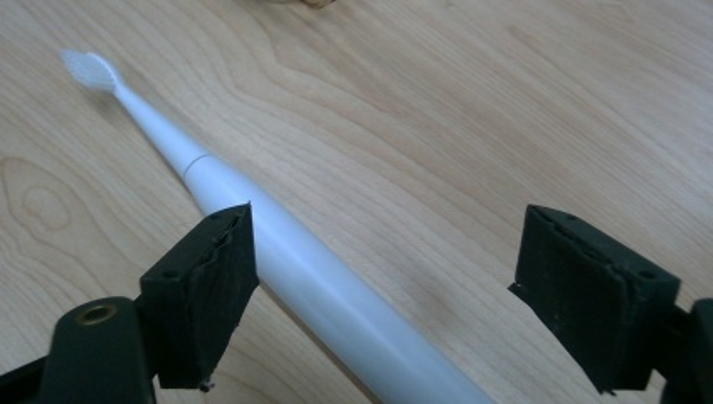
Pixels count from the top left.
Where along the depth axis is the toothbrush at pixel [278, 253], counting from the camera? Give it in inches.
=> The toothbrush at pixel [278, 253] sits about 5.3 inches away.
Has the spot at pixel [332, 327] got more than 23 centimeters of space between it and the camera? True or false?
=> False
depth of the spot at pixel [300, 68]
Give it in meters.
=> That's 0.183 meters.
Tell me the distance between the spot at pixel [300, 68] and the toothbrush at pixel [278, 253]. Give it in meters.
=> Looks like 0.099 meters.
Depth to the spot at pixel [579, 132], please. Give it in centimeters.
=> That's 17.9 centimeters.
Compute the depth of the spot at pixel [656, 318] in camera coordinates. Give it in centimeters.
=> The spot at pixel [656, 318] sits about 6.3 centimeters away.
